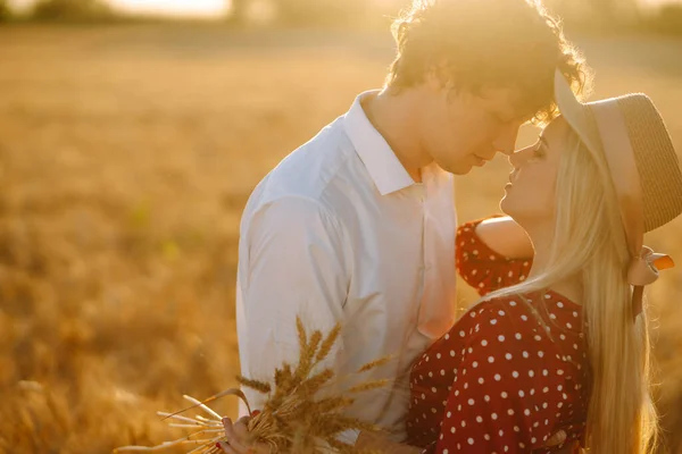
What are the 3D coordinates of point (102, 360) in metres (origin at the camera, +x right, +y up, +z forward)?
(-1.28, -0.72, 4.32)

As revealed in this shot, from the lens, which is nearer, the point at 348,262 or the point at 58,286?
the point at 348,262

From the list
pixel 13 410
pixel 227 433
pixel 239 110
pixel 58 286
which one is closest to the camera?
pixel 227 433

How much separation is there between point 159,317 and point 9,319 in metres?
0.84

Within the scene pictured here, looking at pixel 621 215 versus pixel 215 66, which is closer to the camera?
pixel 621 215

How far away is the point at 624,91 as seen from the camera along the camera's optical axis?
17797 mm

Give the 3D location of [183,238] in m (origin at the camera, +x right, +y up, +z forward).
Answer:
(-1.27, -0.10, 6.45)

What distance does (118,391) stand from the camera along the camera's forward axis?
351 cm

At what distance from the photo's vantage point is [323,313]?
2230 millimetres

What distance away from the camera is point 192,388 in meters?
3.92

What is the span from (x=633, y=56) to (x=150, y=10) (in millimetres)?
31719

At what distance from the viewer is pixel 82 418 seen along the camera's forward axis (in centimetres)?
321

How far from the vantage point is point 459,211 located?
7.52 meters

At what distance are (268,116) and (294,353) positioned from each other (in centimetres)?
1208

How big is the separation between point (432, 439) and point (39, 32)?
3639cm

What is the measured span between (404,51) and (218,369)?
2014 millimetres

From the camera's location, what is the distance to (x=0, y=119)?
12414mm

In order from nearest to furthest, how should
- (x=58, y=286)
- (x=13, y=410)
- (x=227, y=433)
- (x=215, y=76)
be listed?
(x=227, y=433), (x=13, y=410), (x=58, y=286), (x=215, y=76)

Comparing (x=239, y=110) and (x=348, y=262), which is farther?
(x=239, y=110)

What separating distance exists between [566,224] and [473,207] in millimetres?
5528

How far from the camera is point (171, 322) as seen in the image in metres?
4.64

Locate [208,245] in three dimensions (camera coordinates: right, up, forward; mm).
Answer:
(-1028, -146, 6215)

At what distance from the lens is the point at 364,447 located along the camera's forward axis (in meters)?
1.96
